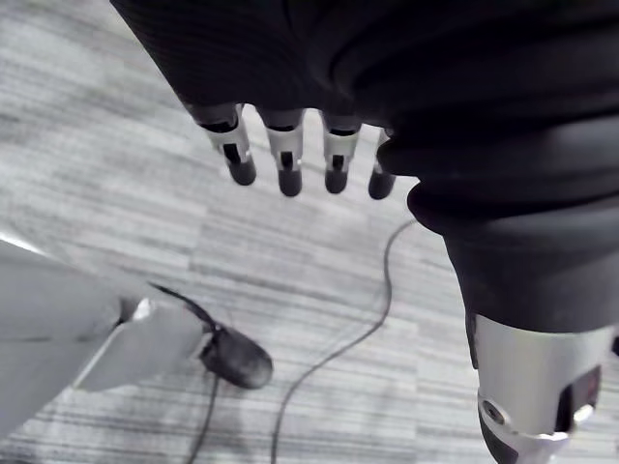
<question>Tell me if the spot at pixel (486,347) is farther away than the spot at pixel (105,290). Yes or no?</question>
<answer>No.</answer>
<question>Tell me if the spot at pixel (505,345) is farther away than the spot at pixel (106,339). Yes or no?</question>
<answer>No.</answer>
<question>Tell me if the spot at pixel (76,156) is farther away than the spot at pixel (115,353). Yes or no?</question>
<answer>Yes.</answer>
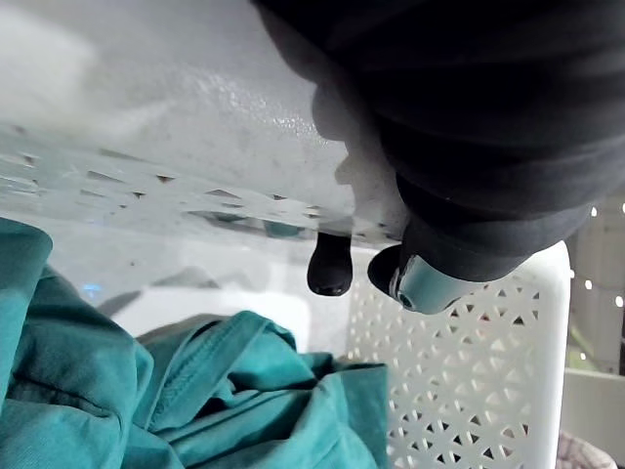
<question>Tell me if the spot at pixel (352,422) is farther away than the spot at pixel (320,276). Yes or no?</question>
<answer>Yes.</answer>
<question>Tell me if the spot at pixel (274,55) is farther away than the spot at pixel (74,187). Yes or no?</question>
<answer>No.</answer>
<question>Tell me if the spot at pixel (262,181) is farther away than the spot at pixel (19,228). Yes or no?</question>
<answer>No.</answer>
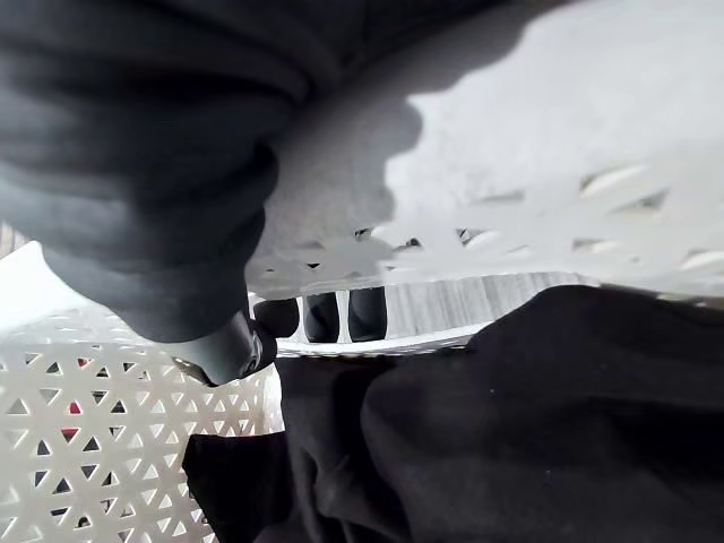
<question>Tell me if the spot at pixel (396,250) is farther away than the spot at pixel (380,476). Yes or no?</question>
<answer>No.</answer>
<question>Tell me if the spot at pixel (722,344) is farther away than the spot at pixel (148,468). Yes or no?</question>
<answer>No.</answer>
